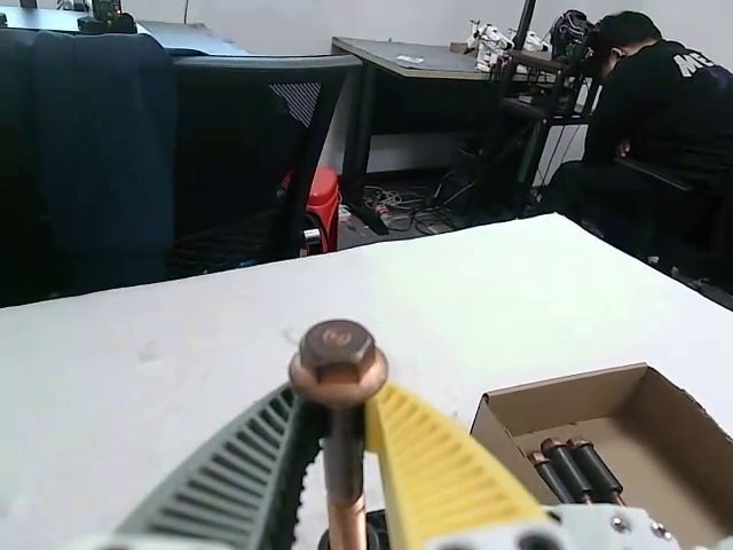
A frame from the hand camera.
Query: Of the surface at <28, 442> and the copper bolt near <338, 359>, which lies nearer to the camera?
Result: The copper bolt near <338, 359>.
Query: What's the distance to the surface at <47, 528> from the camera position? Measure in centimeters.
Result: Somewhere near 34.7 centimeters.
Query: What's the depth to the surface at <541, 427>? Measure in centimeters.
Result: About 48.8 centimeters.
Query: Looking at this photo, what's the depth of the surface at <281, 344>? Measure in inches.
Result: Depth: 21.5 inches.
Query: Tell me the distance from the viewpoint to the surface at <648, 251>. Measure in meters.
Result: Roughly 1.563 meters.
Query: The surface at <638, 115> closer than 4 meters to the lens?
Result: yes
